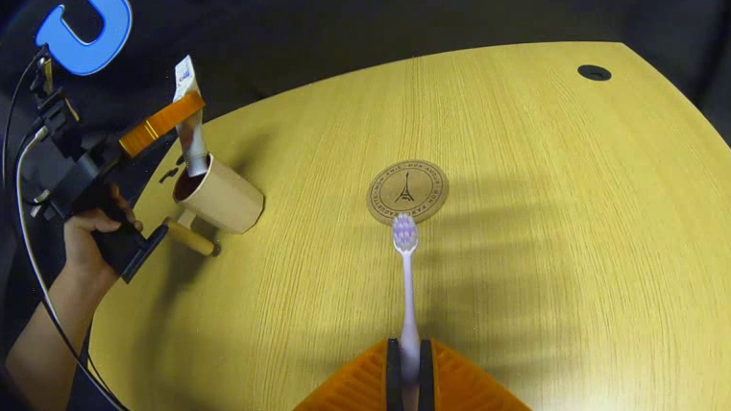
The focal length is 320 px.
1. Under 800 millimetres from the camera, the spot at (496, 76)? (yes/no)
Yes.
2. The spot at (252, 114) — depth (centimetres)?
The spot at (252, 114) sits about 62.4 centimetres away.
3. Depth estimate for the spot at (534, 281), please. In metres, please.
It's roughly 0.227 metres from the lens.
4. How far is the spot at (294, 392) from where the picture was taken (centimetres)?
24.1 centimetres, roughly.
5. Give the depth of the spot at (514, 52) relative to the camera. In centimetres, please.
Its depth is about 44.0 centimetres.
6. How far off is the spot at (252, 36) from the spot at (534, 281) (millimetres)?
approx 597 millimetres
